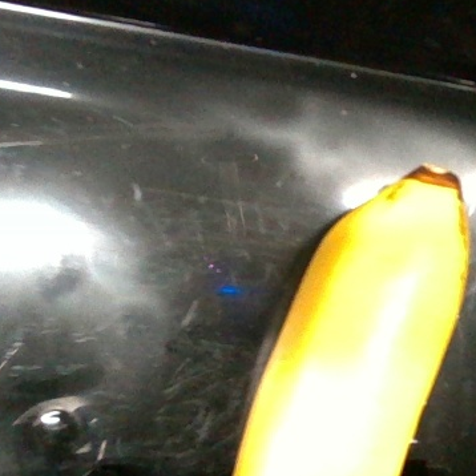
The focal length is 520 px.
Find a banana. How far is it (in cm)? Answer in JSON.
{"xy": [357, 357], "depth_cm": 10.5}
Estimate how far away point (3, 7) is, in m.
0.132
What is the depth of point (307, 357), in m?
0.107
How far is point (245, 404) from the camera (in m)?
0.144
